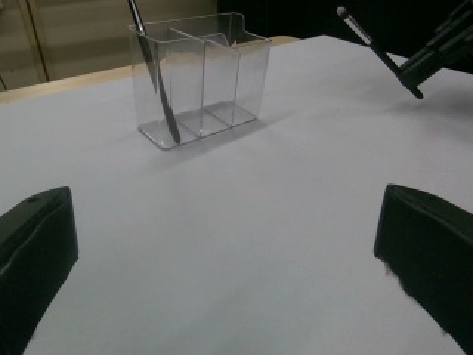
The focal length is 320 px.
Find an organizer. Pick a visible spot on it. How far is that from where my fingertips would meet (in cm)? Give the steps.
Where the fingertips would meet: pixel (221, 198), depth: about 11.4 cm
Organizer: pixel (198, 59), depth: about 27.1 cm
Forward = object depth - fingertip depth = 27.1 - 11.4 = 15.7 cm
Right of the fingertips: about -0.6 cm
Down from the fingertips: about -10.7 cm
Straight-line distance = sqrt(forward^2 + right^2 + down^2) = sqrt(15.7^2 + (-0.6)^2 + (-10.7)^2) = 19.0 cm
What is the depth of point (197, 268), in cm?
20.4
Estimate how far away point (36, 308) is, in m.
0.07
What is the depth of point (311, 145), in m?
0.32
